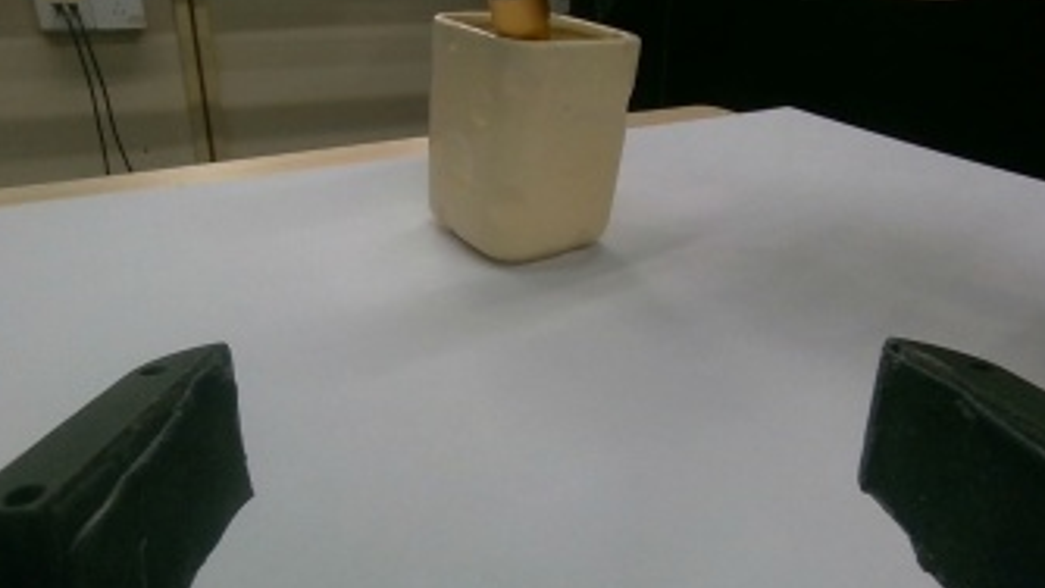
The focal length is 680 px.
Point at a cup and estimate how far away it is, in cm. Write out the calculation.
Location: (530, 139)
Opposite edges: (528, 259), (536, 43)
Span in pixels = √((536 - 528)² + (259 - 43)²) = 216 px
Real span ≈ 10.3 cm
Depth = focal length · real span / span in pixels = 680 · 10.3 / 216 = 32.4 cm
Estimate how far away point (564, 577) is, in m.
0.190
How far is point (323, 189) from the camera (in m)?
0.423
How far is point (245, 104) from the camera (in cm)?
145.6
